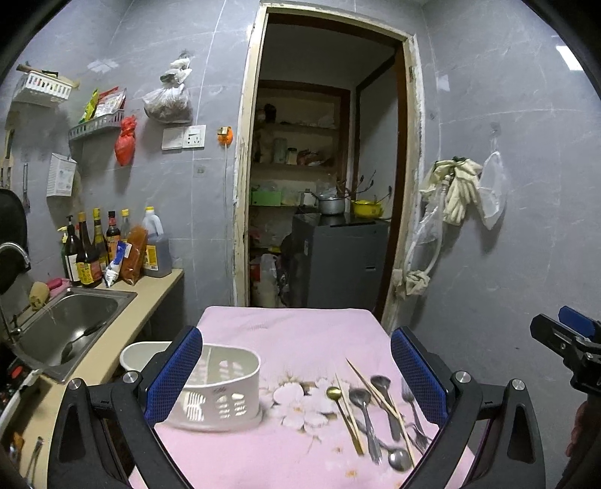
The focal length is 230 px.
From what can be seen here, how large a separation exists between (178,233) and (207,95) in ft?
1.77

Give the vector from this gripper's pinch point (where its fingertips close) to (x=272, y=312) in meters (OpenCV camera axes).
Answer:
(-0.064, 0.100, 0.478)

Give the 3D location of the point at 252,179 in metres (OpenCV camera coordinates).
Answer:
(-0.403, -0.752, 2.007)

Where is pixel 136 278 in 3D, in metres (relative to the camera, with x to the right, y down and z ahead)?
(-0.566, 0.058, 0.677)

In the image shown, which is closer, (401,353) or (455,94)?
(401,353)

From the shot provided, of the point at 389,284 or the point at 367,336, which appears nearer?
the point at 367,336

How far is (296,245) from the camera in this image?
159.9 cm

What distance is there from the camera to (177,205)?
762 mm

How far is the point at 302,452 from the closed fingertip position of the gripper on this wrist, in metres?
0.26

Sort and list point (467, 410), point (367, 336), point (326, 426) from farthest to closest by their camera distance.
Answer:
point (367, 336) > point (326, 426) > point (467, 410)

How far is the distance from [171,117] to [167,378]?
851mm

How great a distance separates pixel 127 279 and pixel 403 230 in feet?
3.72

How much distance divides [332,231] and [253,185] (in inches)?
43.53

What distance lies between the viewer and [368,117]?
5.086 feet

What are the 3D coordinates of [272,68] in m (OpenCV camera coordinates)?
(-0.229, -1.792, 1.577)

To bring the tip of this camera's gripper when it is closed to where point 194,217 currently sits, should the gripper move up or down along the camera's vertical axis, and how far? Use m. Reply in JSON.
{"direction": "up", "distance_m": 0.199}

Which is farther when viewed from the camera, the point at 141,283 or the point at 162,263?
the point at 162,263

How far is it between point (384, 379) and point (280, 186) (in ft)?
6.46

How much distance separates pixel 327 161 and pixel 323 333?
189.2 cm

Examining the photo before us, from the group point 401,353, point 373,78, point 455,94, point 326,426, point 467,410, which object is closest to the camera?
point 467,410

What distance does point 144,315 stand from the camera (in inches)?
20.14

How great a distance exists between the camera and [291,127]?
1.90 m

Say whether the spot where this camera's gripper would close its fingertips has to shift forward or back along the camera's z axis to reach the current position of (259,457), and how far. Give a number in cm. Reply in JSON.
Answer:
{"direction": "forward", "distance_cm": 9.9}

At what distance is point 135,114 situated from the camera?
605 mm

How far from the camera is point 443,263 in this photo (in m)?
0.85

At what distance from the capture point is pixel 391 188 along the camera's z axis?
133.7 centimetres

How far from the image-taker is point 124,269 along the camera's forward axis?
2.138 ft
